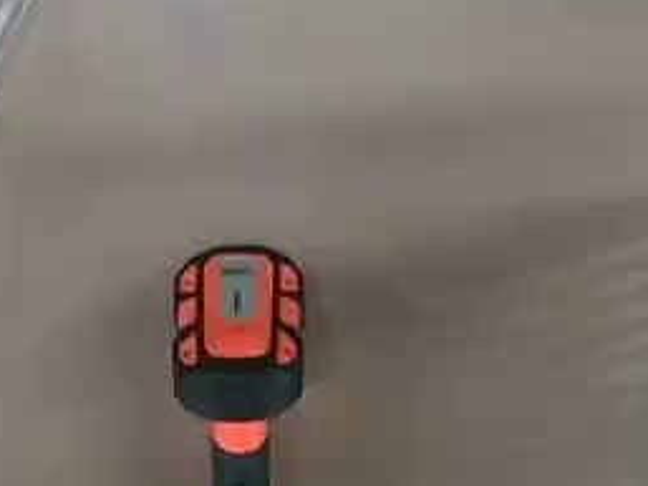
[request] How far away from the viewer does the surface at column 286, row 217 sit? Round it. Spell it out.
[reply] Fifty-six centimetres.
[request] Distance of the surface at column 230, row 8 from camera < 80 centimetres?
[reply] Yes.
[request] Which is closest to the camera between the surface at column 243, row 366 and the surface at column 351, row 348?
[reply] The surface at column 243, row 366.
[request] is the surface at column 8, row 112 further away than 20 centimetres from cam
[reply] Yes.
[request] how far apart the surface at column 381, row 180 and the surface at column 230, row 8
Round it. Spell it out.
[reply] Thirteen centimetres.
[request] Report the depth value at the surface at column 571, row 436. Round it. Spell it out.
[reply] Sixty-one centimetres.
